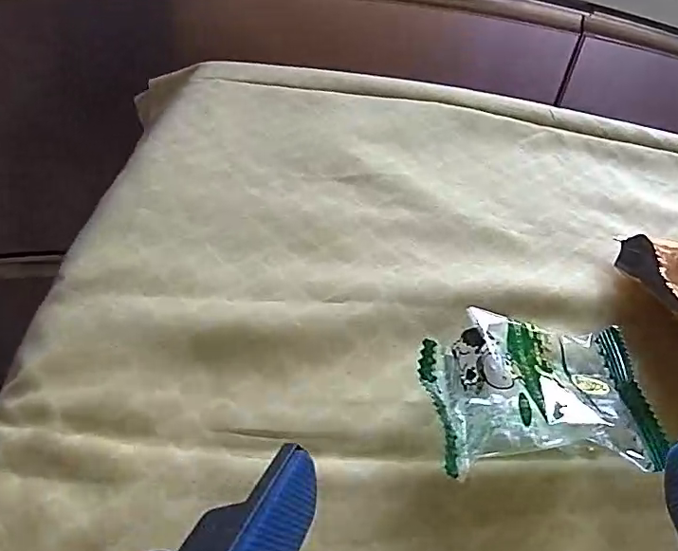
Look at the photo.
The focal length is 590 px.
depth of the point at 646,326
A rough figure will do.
Roughly 22 centimeters
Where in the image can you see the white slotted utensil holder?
There isn't a white slotted utensil holder in this view.
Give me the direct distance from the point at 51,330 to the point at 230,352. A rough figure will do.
Roughly 6 centimeters
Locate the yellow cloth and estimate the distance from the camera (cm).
313,252, 23 centimeters
